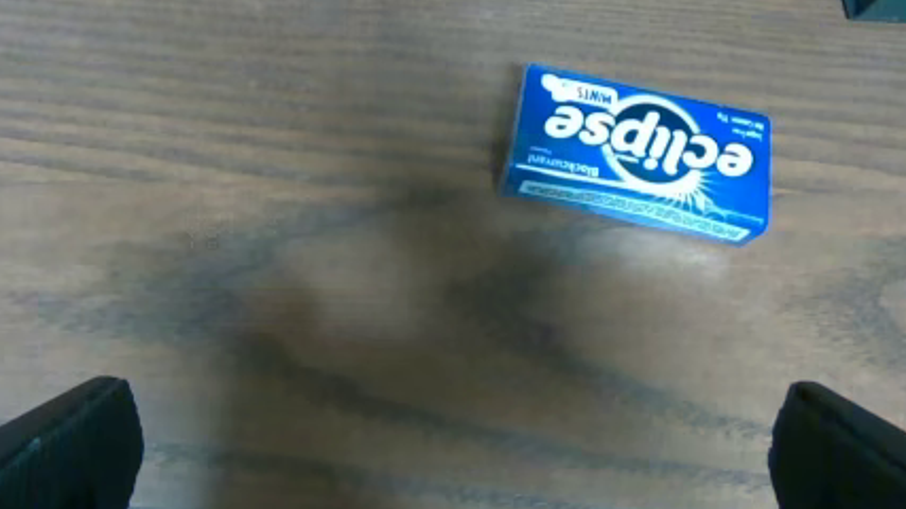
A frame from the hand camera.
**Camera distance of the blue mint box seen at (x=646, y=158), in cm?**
approximately 19.8cm

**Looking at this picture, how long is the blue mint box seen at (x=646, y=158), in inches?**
approximately 3.0in

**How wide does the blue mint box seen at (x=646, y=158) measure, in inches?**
approximately 1.5in

